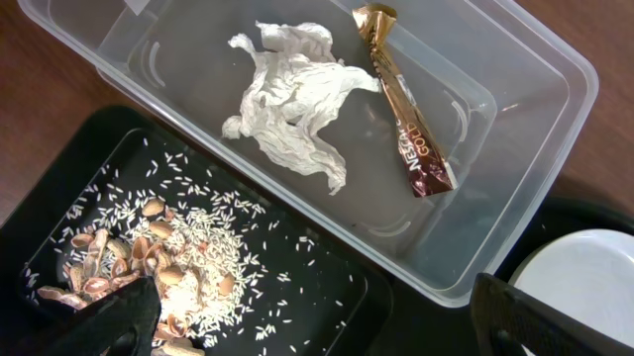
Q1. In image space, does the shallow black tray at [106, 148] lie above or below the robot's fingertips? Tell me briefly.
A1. In the camera image, the shallow black tray at [106, 148] is above the robot's fingertips.

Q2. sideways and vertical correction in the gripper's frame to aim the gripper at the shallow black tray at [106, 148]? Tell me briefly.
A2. It's 17.6 cm to the left and 2.2 cm down.

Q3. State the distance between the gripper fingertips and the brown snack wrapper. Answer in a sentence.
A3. The straight-line distance between the gripper tips and the brown snack wrapper is 20.3 cm.

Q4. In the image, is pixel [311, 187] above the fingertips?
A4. Yes.

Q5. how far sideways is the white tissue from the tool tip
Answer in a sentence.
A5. In the left-right direction, the white tissue is displaced from the claw by 1.1 cm to the left.

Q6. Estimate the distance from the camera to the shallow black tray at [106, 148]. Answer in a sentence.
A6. By my estimate, the shallow black tray at [106, 148] is 26.7 cm from the camera.

